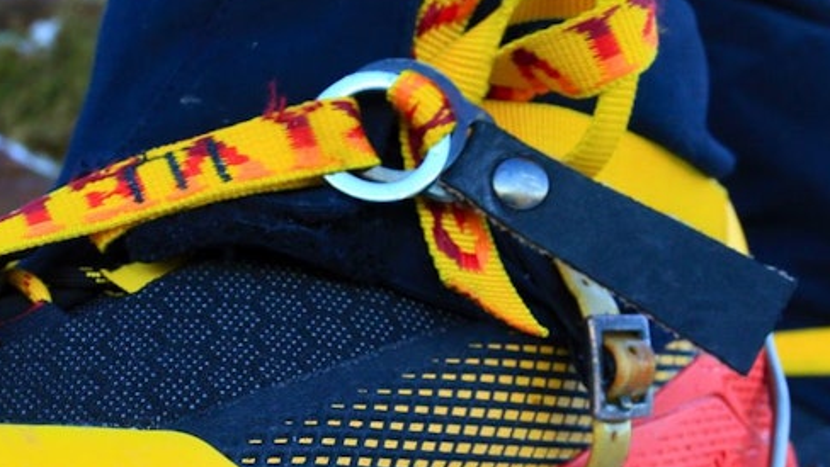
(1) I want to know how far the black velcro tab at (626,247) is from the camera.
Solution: 0.33m
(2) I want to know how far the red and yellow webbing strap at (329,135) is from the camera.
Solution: 0.32m
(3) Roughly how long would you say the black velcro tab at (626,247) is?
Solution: 0.06m
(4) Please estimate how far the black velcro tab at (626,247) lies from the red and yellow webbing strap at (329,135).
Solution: 0.05m
